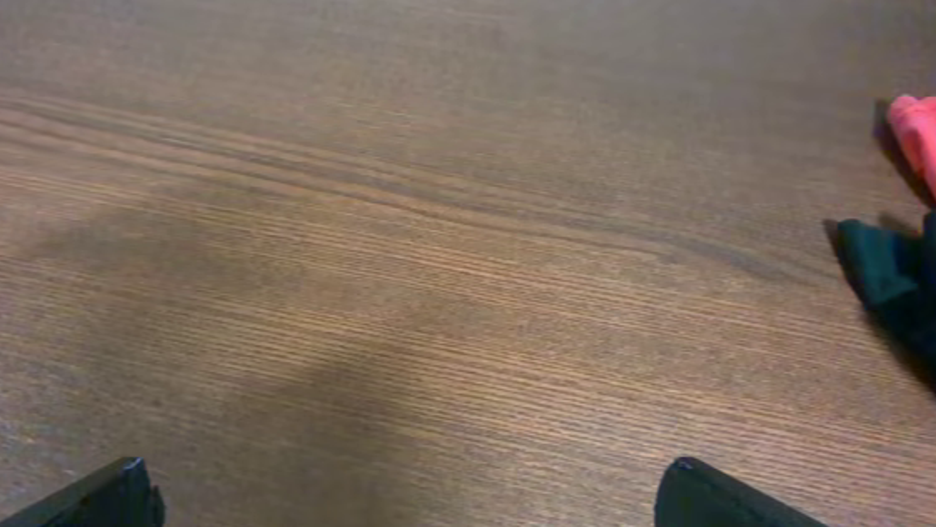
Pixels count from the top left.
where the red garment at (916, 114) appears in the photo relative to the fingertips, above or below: Above.
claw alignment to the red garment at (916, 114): Right by 28.8 cm; up by 3.5 cm.
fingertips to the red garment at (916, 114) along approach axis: 24.9 cm.
